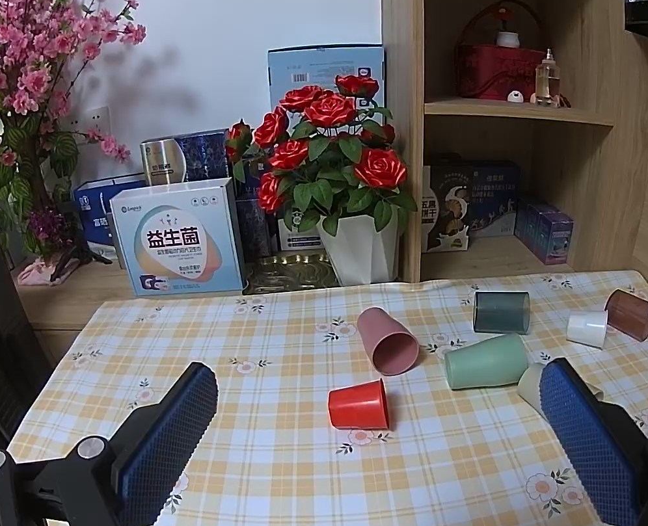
Prompt: Depth check: is the spot at (449, 64) in front of the spot at (131, 361) from the camera's point of view?
Response: No.

Prompt: Depth check: is the spot at (513, 397) in front of the spot at (518, 497) from the camera's point of view?
Response: No.

Prompt: Depth check: is the spot at (464, 153) in front of the spot at (346, 71) from the camera's point of view?
Response: No.

